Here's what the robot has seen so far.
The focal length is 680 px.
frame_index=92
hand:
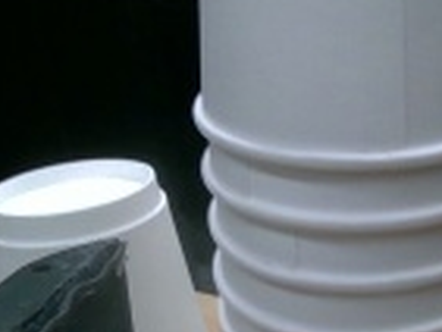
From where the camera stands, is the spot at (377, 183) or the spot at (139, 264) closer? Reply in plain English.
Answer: Pretty sure it's the spot at (377, 183).
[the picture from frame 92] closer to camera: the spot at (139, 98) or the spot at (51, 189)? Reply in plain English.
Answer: It's the spot at (51, 189).
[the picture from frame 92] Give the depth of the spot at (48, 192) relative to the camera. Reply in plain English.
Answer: Looks like 0.260 metres.
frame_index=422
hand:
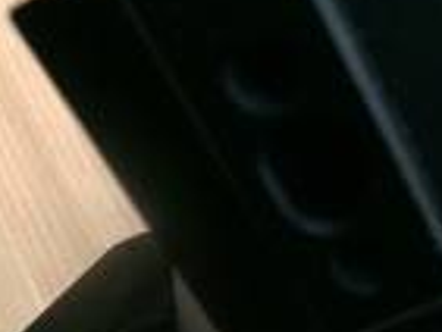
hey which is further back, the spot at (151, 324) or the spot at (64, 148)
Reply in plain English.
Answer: The farther one is the spot at (64, 148).
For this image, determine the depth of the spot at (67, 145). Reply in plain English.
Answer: Estimated at 0.293 metres.
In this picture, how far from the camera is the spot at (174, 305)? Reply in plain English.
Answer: The depth is 0.079 metres.
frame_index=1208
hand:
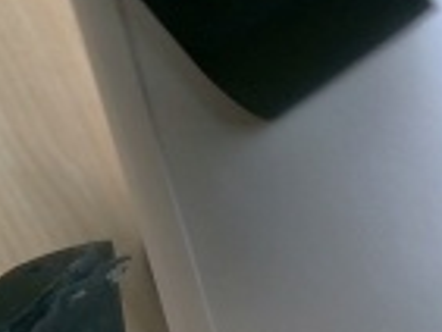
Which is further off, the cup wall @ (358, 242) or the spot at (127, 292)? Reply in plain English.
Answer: That would be the spot at (127, 292).
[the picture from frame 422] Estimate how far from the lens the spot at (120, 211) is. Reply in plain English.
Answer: Approximately 0.281 metres.
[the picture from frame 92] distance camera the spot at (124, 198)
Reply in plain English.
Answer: It's about 0.249 metres away.
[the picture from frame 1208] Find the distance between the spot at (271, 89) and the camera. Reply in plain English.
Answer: I'd estimate 0.071 metres.
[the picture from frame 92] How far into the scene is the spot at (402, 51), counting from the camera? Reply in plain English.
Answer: 0.141 metres from the camera.
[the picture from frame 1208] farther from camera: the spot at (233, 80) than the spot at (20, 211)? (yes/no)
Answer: no
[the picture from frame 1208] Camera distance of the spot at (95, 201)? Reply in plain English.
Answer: 0.312 metres, roughly.
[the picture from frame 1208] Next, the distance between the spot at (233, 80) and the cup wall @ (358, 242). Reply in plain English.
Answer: It's about 0.027 metres.
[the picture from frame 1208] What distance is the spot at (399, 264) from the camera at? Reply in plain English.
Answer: That's 0.084 metres.
